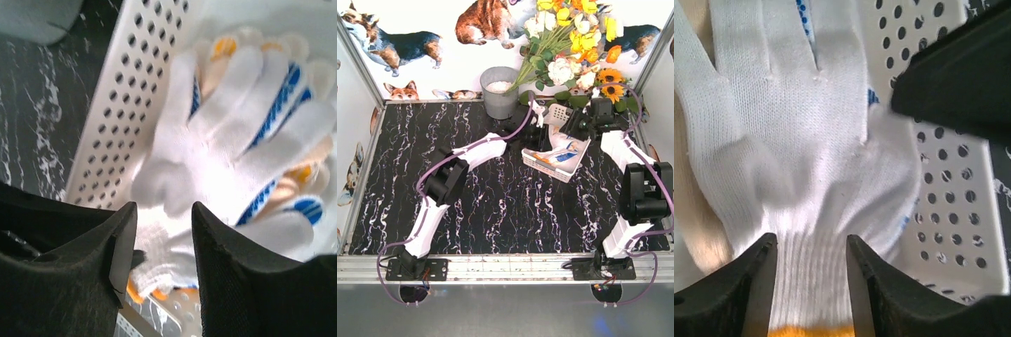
how much further forward from fingertips to the white glove at column 794, row 146
Answer: 57mm
how much to nudge the hand left or right for the white glove at column 794, row 146
Answer: left by 10mm
